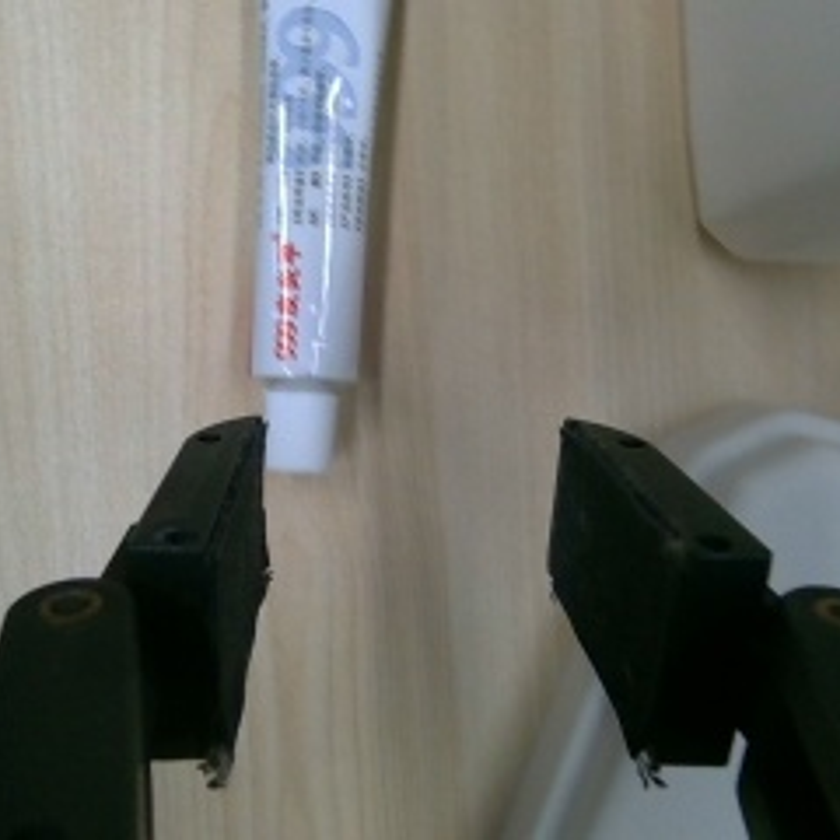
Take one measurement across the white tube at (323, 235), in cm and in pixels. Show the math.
True span ≈ 2.0 cm
Endpoints: (260, 233), (365, 237)
Apparent span = √((365 − 260)² + (237 − 233)²) = 105 px
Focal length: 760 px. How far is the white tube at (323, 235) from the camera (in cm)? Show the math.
Depth = focal length × true span ÷ apparent span = 760 × 2.0 ÷ 105 = 14.5 cm
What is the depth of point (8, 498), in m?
0.169
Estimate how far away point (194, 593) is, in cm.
7.1
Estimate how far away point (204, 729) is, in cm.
7.4
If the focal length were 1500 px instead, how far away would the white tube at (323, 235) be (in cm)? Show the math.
Depth = focal length × true span ÷ apparent span = 1500 × 2.0 ÷ 105 = 28.6 cm
